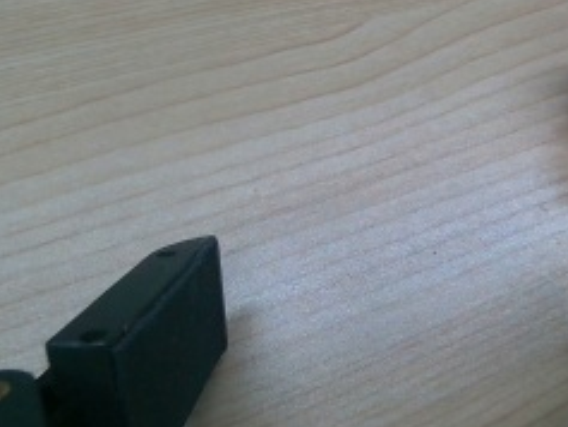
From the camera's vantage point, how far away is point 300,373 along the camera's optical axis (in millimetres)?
103

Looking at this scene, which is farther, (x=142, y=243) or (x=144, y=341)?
(x=142, y=243)

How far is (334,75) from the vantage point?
14.0cm

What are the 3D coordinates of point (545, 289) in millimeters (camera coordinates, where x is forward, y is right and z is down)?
(104, 56, 16)

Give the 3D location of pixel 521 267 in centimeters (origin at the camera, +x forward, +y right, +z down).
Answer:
(10.7, 5.2, 1.2)

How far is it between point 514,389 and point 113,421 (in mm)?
72

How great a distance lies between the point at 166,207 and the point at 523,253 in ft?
0.266

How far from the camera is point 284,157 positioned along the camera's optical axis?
128 mm

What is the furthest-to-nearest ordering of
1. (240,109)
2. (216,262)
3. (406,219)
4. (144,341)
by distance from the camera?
(240,109), (406,219), (216,262), (144,341)

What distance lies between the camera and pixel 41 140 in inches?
5.40

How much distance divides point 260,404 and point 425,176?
0.063m

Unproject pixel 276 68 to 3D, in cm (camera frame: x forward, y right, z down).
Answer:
(14.3, -0.1, -3.9)

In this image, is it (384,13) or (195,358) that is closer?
(195,358)

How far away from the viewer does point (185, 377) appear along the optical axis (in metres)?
0.079

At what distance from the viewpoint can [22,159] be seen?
135mm

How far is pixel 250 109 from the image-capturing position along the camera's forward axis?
0.136 m

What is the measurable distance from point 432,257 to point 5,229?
0.308 feet

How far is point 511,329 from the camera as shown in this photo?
0.330ft

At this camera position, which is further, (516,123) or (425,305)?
(516,123)

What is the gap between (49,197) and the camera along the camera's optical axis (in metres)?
0.129

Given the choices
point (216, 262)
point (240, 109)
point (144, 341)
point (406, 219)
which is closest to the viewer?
point (144, 341)

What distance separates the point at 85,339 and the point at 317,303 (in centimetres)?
5.3
